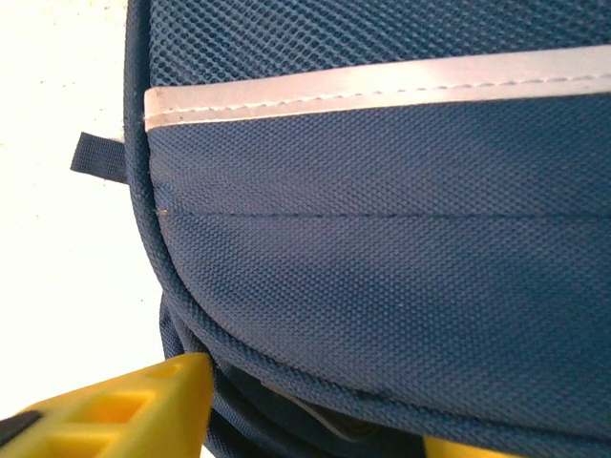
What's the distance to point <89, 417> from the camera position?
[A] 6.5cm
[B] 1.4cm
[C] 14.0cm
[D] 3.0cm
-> [A] 6.5cm
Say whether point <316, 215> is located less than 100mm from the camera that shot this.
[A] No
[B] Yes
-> [B] Yes
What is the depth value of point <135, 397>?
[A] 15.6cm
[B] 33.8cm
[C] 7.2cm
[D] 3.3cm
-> [C] 7.2cm
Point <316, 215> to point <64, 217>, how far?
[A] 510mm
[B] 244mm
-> [B] 244mm
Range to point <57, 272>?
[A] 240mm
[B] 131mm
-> [A] 240mm
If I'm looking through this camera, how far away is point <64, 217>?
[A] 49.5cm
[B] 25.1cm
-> [B] 25.1cm
